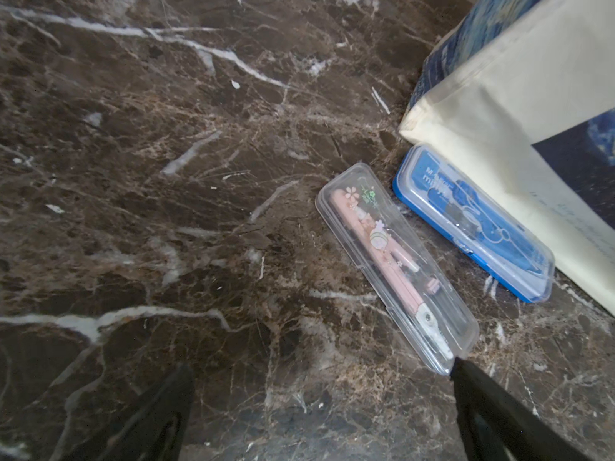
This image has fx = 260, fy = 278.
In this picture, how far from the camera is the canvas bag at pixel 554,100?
13.9 centimetres
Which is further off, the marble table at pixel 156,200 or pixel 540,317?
pixel 540,317
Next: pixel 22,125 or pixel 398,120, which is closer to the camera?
pixel 22,125
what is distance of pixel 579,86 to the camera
12.9 centimetres
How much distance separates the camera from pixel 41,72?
14.7 centimetres
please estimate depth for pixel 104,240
13.6 centimetres
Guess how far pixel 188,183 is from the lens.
15.4 centimetres
